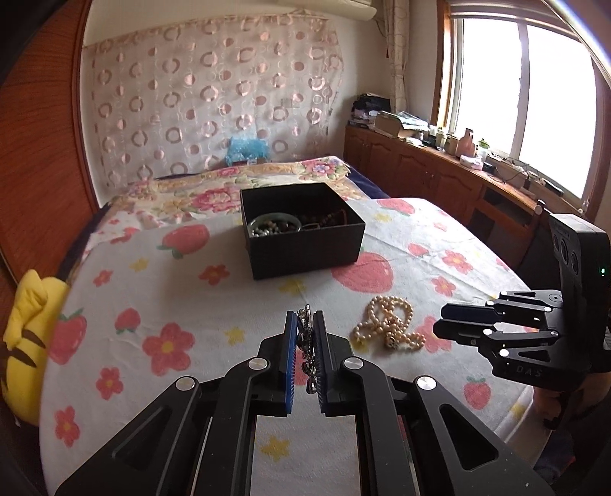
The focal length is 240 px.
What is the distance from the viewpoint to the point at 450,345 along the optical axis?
194 mm

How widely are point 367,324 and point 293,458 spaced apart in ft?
0.449

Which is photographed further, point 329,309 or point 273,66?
point 273,66

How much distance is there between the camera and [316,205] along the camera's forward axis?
348 mm

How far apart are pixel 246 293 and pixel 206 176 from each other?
1.243m

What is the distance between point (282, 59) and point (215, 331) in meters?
2.181

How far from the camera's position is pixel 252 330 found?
205 mm

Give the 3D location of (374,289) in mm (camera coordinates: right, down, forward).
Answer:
(78, 34, 255)

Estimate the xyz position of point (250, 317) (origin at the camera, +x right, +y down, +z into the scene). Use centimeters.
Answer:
(-5.3, 5.6, 21.6)

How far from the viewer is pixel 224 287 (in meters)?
0.244

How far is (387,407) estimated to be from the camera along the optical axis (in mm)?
56

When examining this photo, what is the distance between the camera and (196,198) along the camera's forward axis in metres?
1.062

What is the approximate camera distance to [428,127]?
1.495 metres

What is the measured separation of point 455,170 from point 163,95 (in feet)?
7.261

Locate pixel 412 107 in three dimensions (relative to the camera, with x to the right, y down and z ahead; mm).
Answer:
(982, -1390, 1655)

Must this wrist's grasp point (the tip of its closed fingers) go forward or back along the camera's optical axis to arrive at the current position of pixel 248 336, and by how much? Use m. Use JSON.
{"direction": "forward", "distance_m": 0.069}

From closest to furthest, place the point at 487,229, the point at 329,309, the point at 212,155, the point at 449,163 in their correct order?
the point at 329,309 → the point at 449,163 → the point at 487,229 → the point at 212,155

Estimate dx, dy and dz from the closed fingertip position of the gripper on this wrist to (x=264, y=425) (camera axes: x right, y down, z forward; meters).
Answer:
(-0.029, 0.086, 0.008)

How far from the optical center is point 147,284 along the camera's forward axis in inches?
9.33

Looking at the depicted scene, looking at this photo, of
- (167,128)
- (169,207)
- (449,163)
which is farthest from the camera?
(167,128)

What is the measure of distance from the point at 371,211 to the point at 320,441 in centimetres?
36.1

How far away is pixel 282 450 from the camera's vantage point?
0.124 m

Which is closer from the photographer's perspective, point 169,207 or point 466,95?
point 169,207

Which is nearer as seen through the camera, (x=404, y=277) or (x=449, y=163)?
(x=404, y=277)

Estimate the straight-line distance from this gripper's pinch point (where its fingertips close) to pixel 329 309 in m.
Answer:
0.103

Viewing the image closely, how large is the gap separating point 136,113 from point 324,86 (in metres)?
1.664

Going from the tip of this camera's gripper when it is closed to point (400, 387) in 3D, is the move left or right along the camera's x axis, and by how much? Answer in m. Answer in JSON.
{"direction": "right", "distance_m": 0.035}
